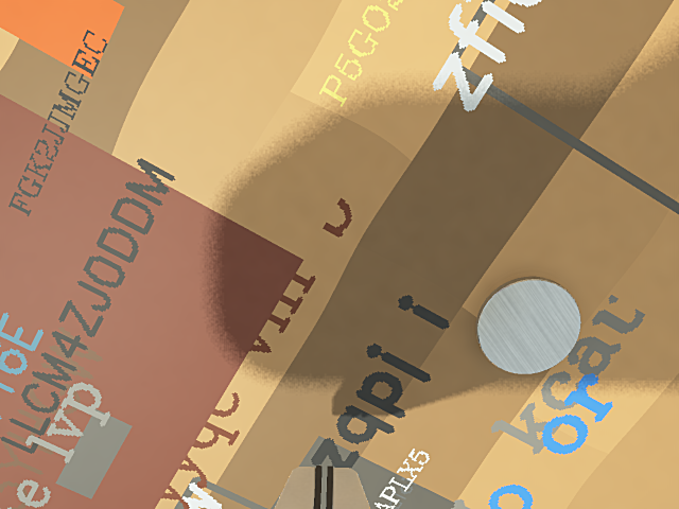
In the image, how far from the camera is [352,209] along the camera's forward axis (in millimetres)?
127

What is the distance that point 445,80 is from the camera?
0.392 feet

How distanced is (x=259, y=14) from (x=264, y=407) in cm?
8.0

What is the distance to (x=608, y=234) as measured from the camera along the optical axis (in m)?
0.129

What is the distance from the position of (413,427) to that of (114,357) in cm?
6.6

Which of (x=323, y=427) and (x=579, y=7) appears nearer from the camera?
(x=579, y=7)

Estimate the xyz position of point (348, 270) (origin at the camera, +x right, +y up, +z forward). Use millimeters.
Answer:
(2, -3, 130)

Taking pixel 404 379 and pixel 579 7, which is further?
pixel 404 379

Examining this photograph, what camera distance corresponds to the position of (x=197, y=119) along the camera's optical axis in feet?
0.396

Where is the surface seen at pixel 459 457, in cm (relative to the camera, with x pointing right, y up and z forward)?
(2.7, -4.6, 14.4)

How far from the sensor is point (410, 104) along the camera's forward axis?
121mm

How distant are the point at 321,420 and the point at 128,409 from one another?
0.042 m

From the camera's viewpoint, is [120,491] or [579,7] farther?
[120,491]

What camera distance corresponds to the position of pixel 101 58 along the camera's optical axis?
0.117 m

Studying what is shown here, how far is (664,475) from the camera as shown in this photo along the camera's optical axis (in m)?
0.147

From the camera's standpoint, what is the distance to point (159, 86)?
0.389 ft

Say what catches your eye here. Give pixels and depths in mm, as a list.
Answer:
- coin (527, 325): 133 mm

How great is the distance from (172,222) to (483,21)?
7.0cm
